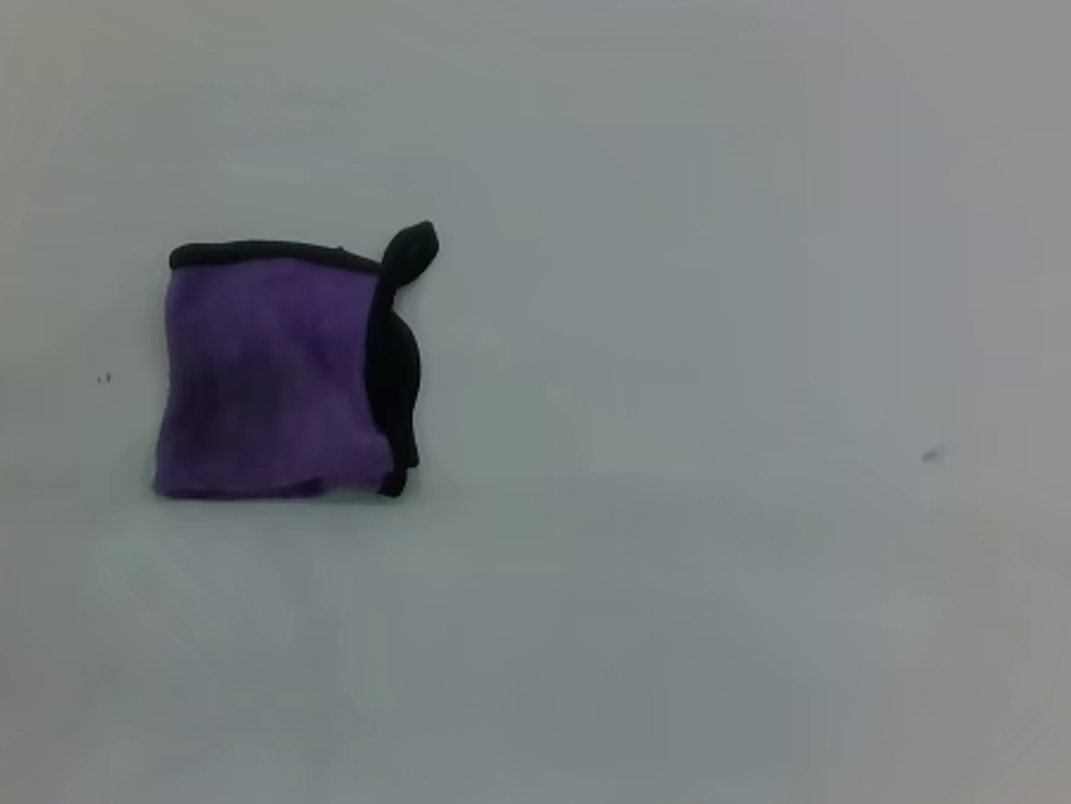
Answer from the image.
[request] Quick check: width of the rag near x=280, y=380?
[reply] Approximately 0.10 m.
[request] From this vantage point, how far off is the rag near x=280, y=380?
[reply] 0.58 m.
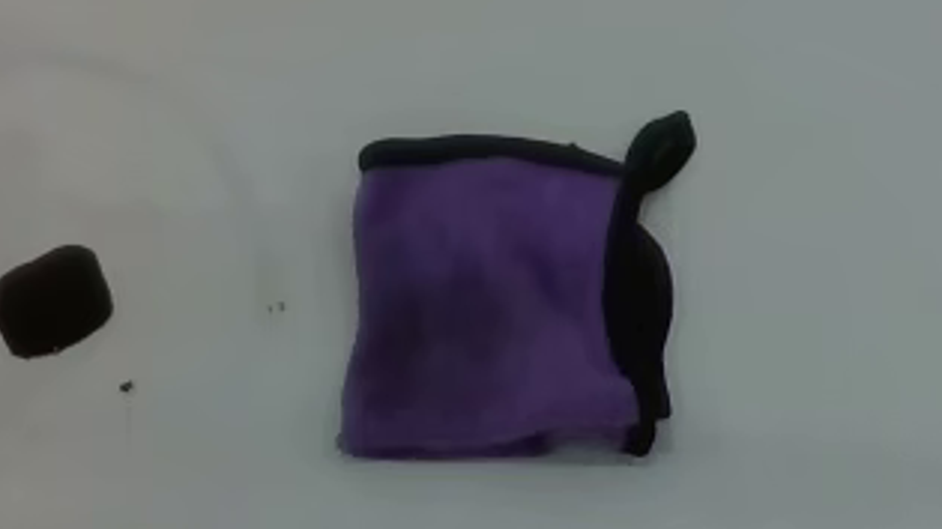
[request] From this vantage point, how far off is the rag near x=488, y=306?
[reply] 0.59 m.
